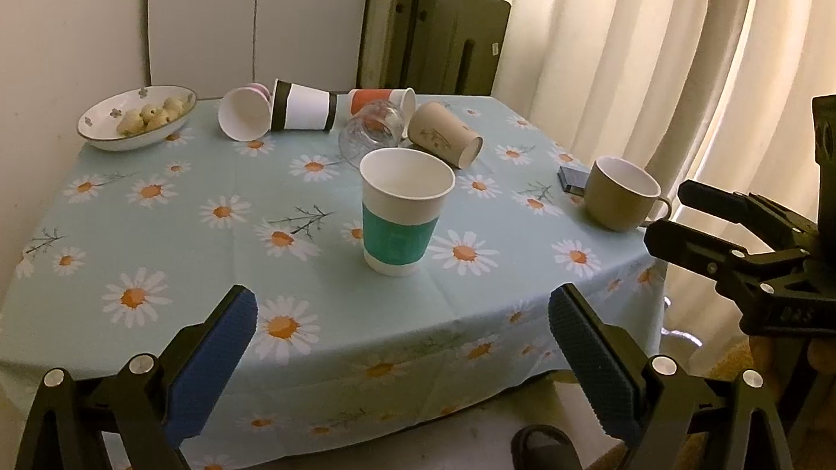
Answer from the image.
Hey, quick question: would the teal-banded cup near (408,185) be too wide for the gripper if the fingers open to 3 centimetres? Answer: yes
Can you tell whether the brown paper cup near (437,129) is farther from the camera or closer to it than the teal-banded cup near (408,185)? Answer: farther
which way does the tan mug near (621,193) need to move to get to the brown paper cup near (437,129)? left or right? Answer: left
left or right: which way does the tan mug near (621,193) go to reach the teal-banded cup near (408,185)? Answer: left
